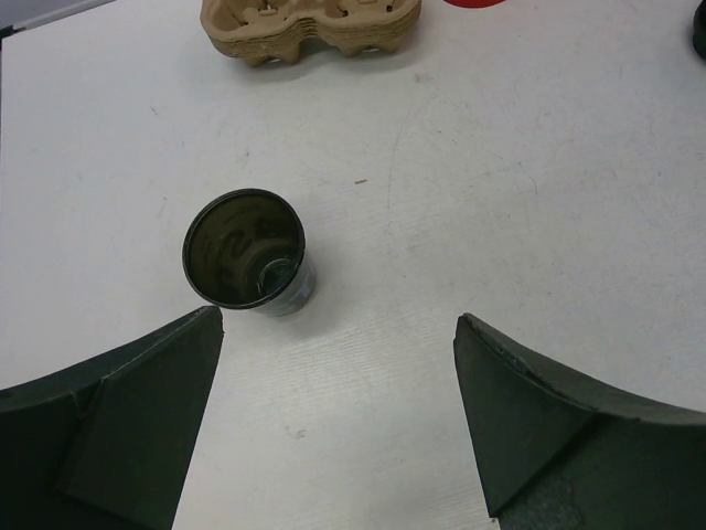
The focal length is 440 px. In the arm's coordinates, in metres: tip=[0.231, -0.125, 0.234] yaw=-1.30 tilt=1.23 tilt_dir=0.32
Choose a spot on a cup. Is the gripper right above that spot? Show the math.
Cup: pixel (246, 260)
Spot straight below the gripper: (384, 380)
Offset right in the image ≈ -0.118 m
Offset up in the image ≈ 0.100 m
Image right, in the arm's axes = (cos(yaw), sin(yaw)) = (cos(-1.30), sin(-1.30)) = (0.267, -0.964)
Image up, in the arm's axes = (-sin(yaw), cos(yaw)) = (0.964, 0.267)
Move = offset right × image right + offset up × image up = -0.118 × (0.267, -0.964) + 0.100 × (0.964, 0.267) = (0.065, 0.140) m
Goal = tip + move = (0.231, -0.125) + (0.065, 0.140) = (0.296, 0.015) m
Distance to move = √(0.065² + 0.140²) = 0.154 m
Lined up (within 0.02 m)? 0.154 ≥ 0.02, so no
